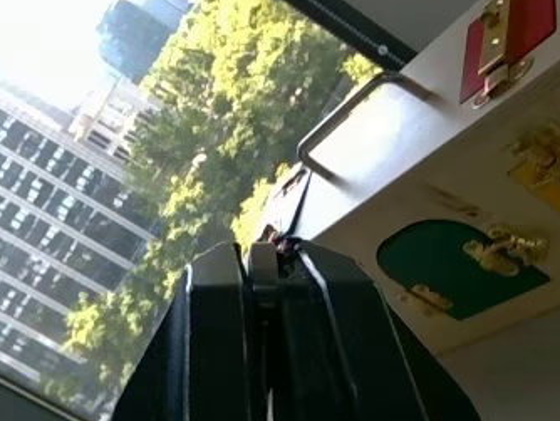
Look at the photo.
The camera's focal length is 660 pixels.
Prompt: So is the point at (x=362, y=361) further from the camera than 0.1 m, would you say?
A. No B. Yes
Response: A

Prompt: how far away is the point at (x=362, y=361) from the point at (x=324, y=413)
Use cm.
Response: 0.7 cm.

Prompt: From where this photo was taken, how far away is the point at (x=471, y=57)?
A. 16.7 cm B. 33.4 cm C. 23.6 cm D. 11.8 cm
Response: B

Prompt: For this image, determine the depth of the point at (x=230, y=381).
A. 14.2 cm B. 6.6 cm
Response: B

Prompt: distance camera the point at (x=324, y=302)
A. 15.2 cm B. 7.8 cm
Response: B

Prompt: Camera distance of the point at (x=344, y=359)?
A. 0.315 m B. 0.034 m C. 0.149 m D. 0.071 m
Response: D

